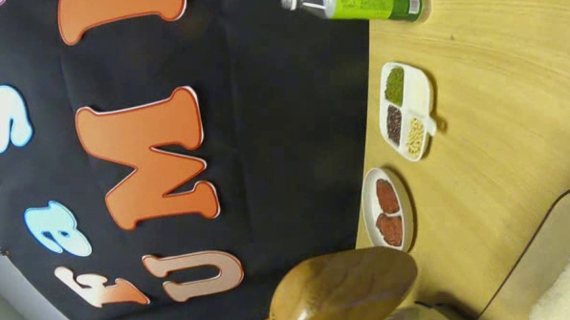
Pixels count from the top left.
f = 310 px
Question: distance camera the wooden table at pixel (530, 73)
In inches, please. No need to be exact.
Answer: 9

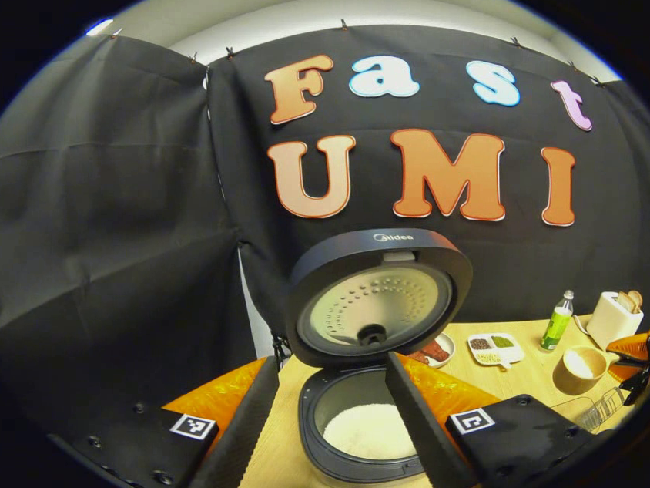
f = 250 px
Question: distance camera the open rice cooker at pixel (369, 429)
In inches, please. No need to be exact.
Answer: 11

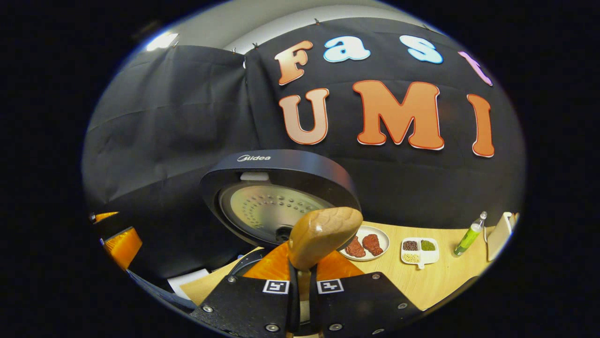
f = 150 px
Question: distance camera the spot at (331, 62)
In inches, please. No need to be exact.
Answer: 21

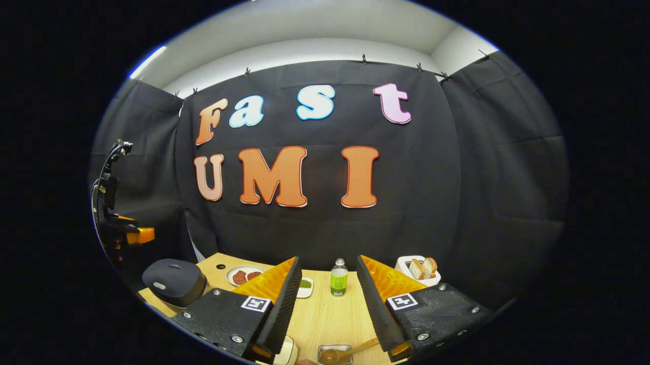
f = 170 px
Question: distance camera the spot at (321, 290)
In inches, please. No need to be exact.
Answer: 22

